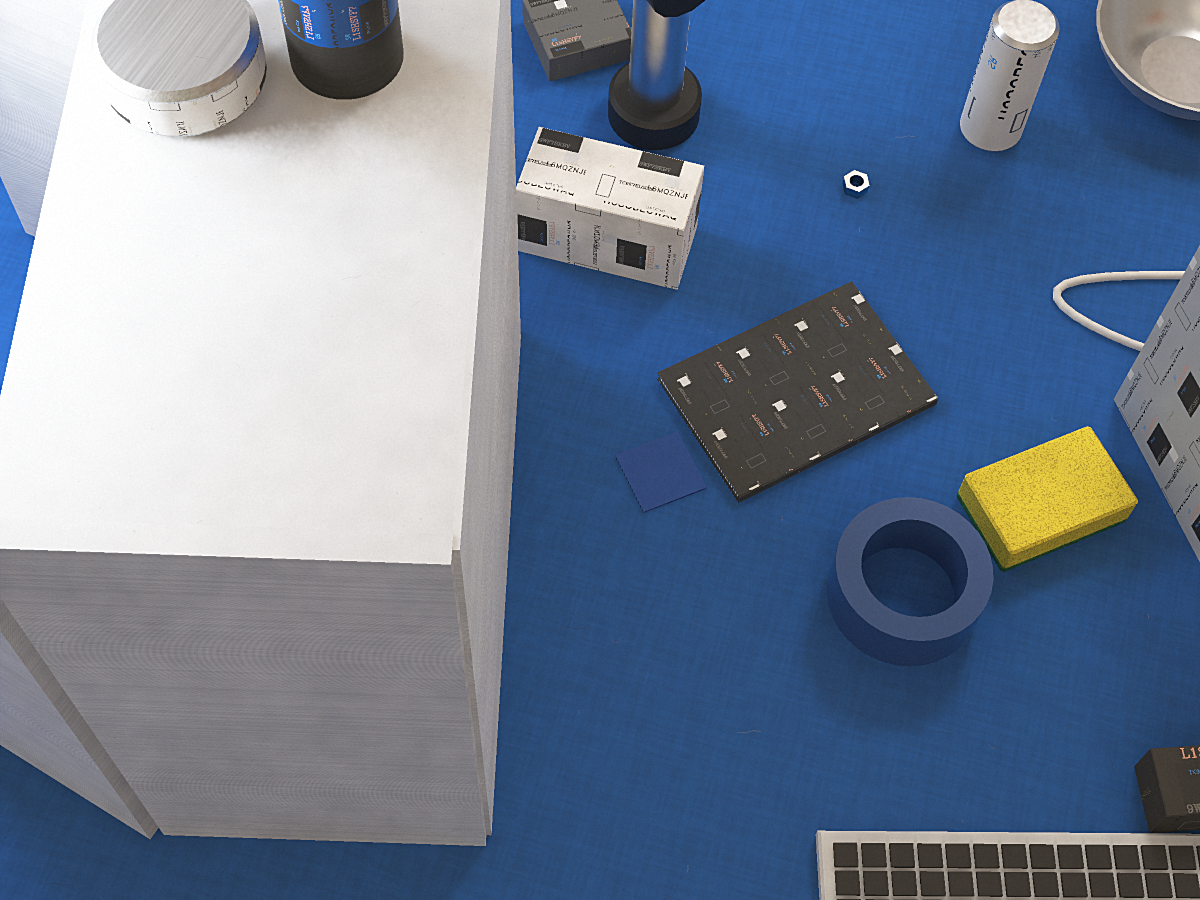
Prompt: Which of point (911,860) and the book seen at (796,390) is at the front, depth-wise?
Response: Point (911,860) is the nearer one.

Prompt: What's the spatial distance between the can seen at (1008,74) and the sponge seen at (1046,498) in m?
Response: That's roughly 0.35 m.

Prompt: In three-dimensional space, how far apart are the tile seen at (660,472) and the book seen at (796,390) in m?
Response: 0.13 m

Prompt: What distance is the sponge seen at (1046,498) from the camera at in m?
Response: It's about 1.30 m away.

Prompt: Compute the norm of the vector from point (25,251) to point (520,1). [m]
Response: About 0.48 m apart.

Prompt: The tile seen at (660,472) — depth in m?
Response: Approximately 1.33 m.

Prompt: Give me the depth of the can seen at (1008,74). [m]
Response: That's 1.40 m.

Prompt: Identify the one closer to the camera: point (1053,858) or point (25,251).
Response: That's point (1053,858).

